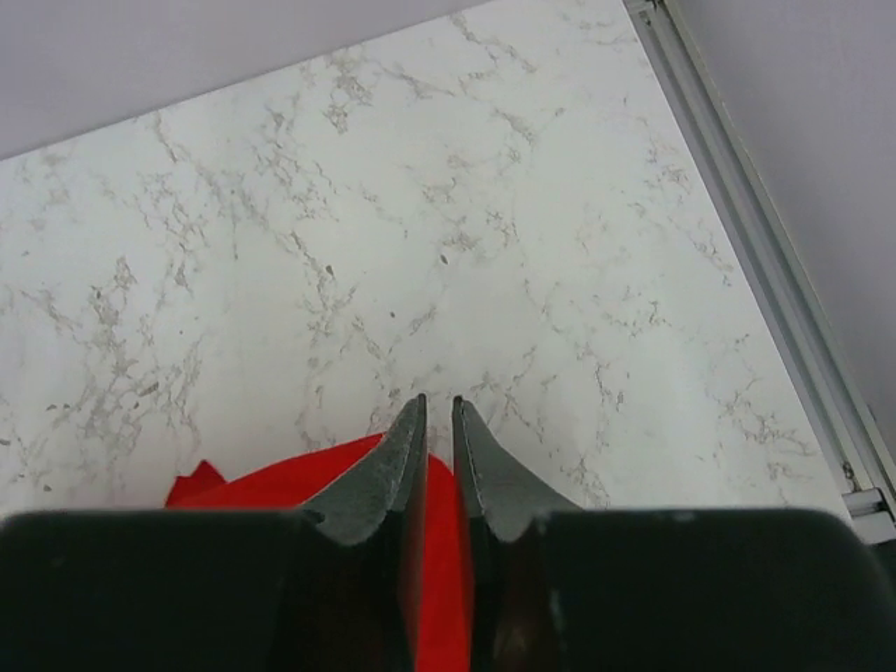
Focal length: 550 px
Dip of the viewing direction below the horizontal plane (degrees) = 68
